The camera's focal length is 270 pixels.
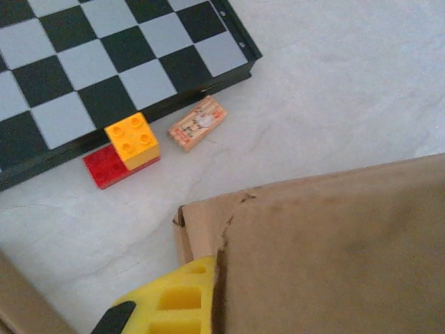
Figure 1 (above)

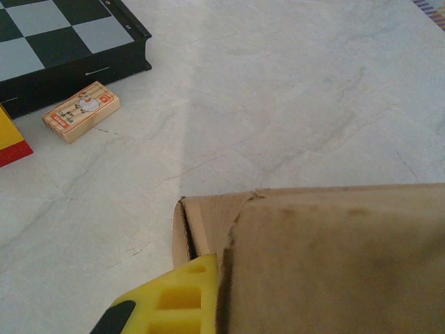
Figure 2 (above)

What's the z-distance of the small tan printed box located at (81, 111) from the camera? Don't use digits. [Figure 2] twenty-four centimetres
